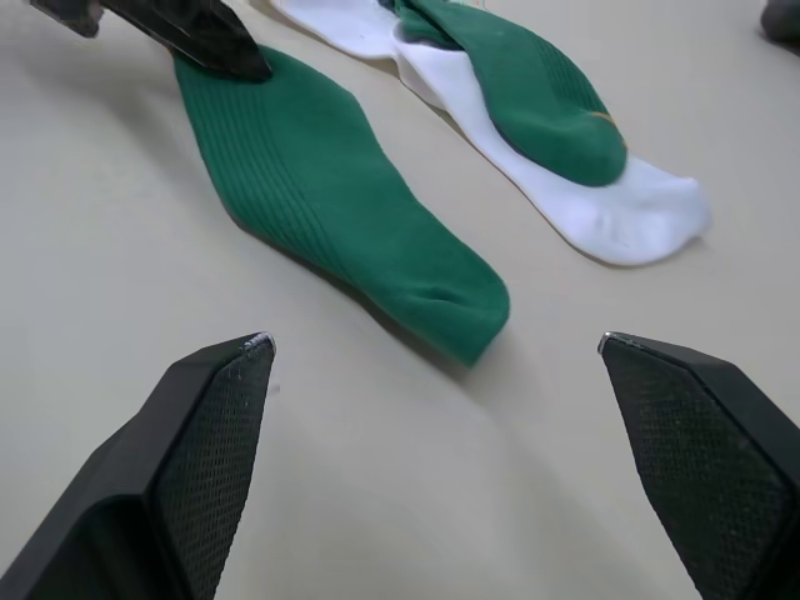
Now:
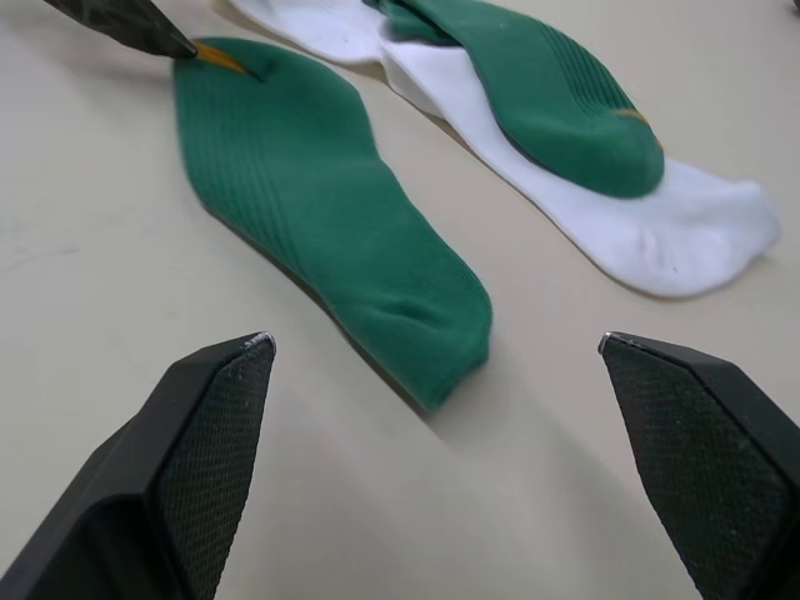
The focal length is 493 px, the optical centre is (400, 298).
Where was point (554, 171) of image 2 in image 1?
[535, 161]
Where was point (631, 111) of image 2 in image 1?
[603, 114]
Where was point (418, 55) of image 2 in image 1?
[426, 55]
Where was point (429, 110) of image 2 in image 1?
[434, 103]
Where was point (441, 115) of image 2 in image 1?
[444, 108]
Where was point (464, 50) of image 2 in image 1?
[465, 54]
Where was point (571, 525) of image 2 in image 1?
[528, 414]
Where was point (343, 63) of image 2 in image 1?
[360, 57]
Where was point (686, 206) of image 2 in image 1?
[640, 195]
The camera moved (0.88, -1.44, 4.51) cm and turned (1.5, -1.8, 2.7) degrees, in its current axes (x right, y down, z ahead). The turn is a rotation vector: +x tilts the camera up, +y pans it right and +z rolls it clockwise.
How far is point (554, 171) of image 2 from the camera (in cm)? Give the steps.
Same point in image 1: (535, 161)
Lens distortion: small
Without the rotation = (535, 161) rotated by (-1.5, 1.8, -2.7) degrees = (544, 167)
Disparity in x = 544 − 554 = -10 px
Pixels from centre = 544 − 400 = 144 px
Depth = (focal length × move right − pixels from centre × move ahead) / disparity = (493 × 0.88 − 144 × 4.51) / (-10) = (433.84 − 649.44) / (-10) = -215.6 / (-10) = 21.6 cm
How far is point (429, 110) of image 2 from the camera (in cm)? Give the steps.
Same point in image 1: (434, 103)
Lens distortion: small
Without the rotation = (434, 103) rotated by (-1.5, 1.8, -2.7) degrees = (440, 116)
Disparity in x = 440 − 429 = 11 px
Pixels from centre = 440 − 400 = 40 px
Depth = (focal length × move right − pixels from centre × move ahead) / disparity = (493 × 0.88 − 40 × 4.51) / 11 = (433.84 − 180.4) / 11 = 253.44 / 11 = 23.0 cm
